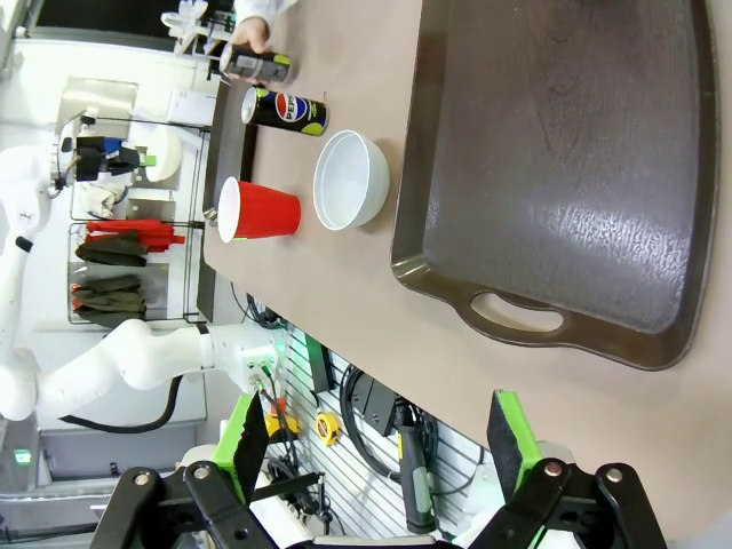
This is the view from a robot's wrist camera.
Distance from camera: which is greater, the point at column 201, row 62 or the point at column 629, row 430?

The point at column 201, row 62

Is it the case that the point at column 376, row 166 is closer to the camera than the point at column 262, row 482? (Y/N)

Y

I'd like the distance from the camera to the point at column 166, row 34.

About 116.6 inches

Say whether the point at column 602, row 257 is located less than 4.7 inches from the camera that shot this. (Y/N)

N

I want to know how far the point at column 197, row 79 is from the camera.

About 128.3 inches

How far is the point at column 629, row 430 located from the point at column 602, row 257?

About 5.0 inches

